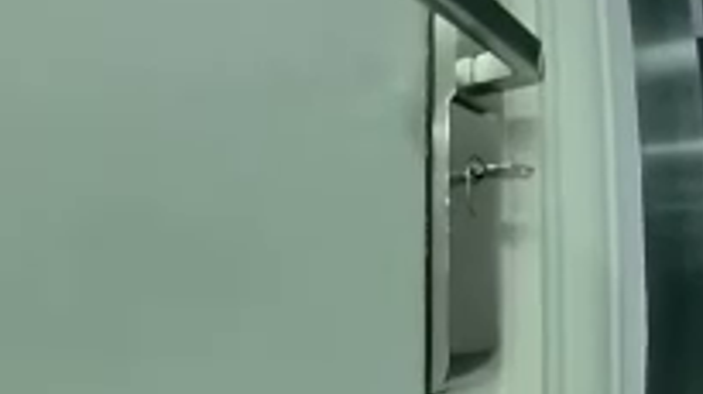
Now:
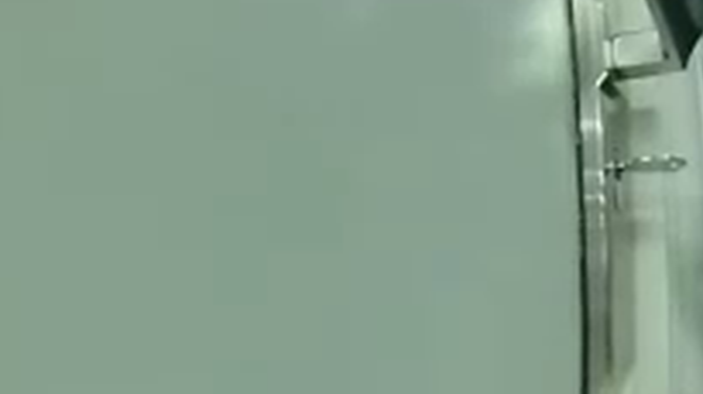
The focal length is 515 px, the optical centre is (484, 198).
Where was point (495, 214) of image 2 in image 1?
[301, 217]
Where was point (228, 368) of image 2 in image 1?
[28, 308]
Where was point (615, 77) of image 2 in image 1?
[475, 91]
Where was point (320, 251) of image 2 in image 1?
[105, 240]
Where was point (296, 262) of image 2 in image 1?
[84, 246]
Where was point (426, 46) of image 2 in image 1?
[224, 86]
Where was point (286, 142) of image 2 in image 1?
[79, 167]
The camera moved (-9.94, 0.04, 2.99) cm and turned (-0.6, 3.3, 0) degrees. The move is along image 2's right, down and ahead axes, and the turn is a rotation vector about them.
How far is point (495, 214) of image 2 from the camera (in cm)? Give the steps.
Same point in image 1: (301, 217)
Lens distortion: small
Corrected for the turn = (301, 217) rotated by (0.6, -3.3, 0) degrees = (267, 212)
Shift in x = 267 − 495 = -228 px
Pixels from centre = 267 − 484 = -217 px
Depth = (focal length × move right − pixels from centre × move ahead) ÷ shift = (515 × (-9.94) − (-217) × 2.99) ÷ (-228) = (-5119.1 − (-648.83)) ÷ (-228) = -4470.27 ÷ (-228) = 19.6 cm
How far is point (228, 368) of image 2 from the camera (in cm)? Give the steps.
Same point in image 1: (28, 308)
Lens distortion: too large to triangulate
Depth by eye ≈ 9.0 cm
